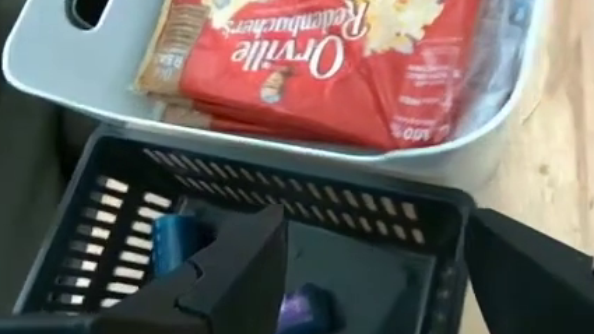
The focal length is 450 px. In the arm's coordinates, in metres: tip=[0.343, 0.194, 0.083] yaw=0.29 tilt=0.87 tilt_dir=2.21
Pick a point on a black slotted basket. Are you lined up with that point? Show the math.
Black slotted basket: at (299, 193)
Where the gripper would land if lowered straight down: (430, 270)
Error right in the picture ~ -0.040 m
Error up in the picture ~ 0.024 m
Picture right, in the arm's axes = (cos(yaw), sin(yaw)) = (cos(0.29), sin(0.29)) = (0.958, 0.286)
Picture up, in the arm's axes = (-sin(yaw), cos(yaw)) = (-0.286, 0.958)
Move = error right * picture right + error up * picture up = -0.040 * (0.958, 0.286) + 0.024 * (-0.286, 0.958) = (-0.045, 0.012) m
Goal = tip + move = (0.343, 0.194) + (-0.045, 0.012) = (0.298, 0.206) m
Distance to move = sqrt((-0.045)**2 + 0.012**2) = 0.047 m
Lined up (within 0.02 m)? 0.047 >= 0.02, so no
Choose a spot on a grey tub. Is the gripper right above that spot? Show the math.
Grey tub: at (64, 57)
Where the gripper would land if lowered straight down: (430, 270)
Error right in the picture ~ -0.140 m
Error up in the picture ~ 0.088 m
Picture right, in the arm's axes = (cos(yaw), sin(yaw)) = (cos(0.29), sin(0.29)) = (0.958, 0.286)
Picture up, in the arm's axes = (-sin(yaw), cos(yaw)) = (-0.286, 0.958)
Move = error right * picture right + error up * picture up = -0.140 * (0.958, 0.286) + 0.088 * (-0.286, 0.958) = (-0.159, 0.044) m
Goal = tip + move = (0.343, 0.194) + (-0.159, 0.044) = (0.184, 0.238) m
Distance to move = sqrt((-0.159)**2 + 0.044**2) = 0.165 m
Lined up (within 0.02 m)? 0.165 >= 0.02, so no
